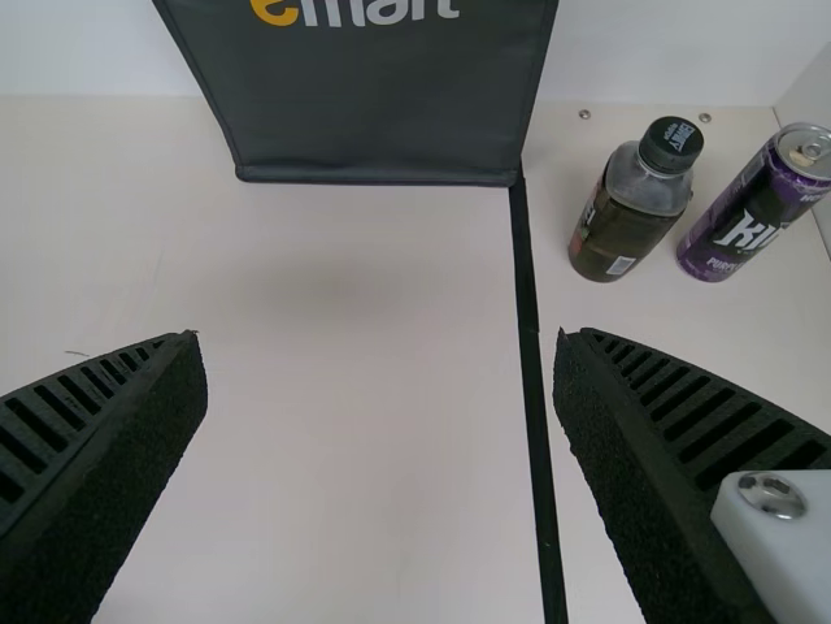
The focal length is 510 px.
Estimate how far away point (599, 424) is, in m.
0.090
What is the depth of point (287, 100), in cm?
45.0
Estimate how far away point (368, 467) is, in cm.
42.0
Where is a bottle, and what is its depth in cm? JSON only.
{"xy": [642, 194], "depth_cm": 38.2}
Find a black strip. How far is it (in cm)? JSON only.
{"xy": [552, 601], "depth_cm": 38.0}
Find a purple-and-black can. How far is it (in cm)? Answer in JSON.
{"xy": [786, 178], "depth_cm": 36.8}
